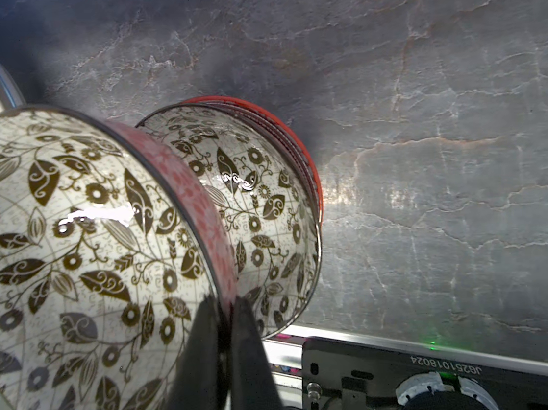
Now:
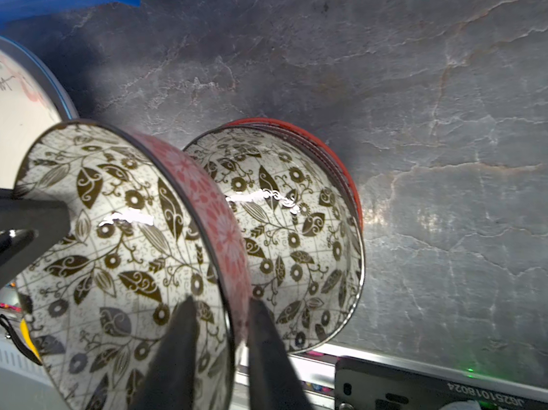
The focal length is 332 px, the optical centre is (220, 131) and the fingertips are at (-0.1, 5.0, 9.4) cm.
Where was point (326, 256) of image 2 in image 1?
[287, 239]
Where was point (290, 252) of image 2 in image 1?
[251, 237]
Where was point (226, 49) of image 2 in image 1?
[182, 24]
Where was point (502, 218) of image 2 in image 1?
[462, 192]
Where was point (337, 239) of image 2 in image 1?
[297, 221]
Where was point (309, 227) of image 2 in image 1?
[269, 210]
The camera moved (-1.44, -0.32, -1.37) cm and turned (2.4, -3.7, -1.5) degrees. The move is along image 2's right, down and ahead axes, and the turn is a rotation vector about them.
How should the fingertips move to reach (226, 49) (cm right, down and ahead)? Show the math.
Match in image 1: (182, 24)
Lens distortion: small
Corrected for the turn = (182, 24) rotated by (-2.4, 3.7, 1.5) degrees = (207, 39)
Shift in x = 207 - 226 = -19 px
Pixels from centre = 207 - 220 = -13 px
Depth = (focal length · move right - pixels from centre · move ahead) / shift = (332 · (-1.44) - (-13) · (-1.37)) / (-19) = (-478.08 - 17.81) / (-19) = -495.89 / (-19) = 26.1 cm
Right of the camera ≈ 0.4 cm
Down from the camera ≈ -6.1 cm
From the fingertips = (right, down, depth) - fingertips = (0.4, -6.1, 26.1) - (-0.1, 5.0, 9.4) = (0.5, -11.1, 16.7) cm
Between the fingers? no
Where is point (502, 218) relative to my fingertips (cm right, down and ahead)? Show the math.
Match in image 1: (462, 192)
Lens distortion: small
Corrected for the turn = (462, 192) rotated by (-2.4, 3.7, 1.5) degrees = (497, 217)
Shift in x = 497 - 502 = -5 px, too small to triangulate
Depth ≈ 21.3 cm
Right of the camera ≈ 18.1 cm
Down from the camera ≈ 5.3 cm
From the fingertips = (right, down, depth) - fingertips = (18.1, 5.3, 21.3) - (-0.1, 5.0, 9.4) = (18.2, 0.3, 11.9) cm
Between the fingers? no
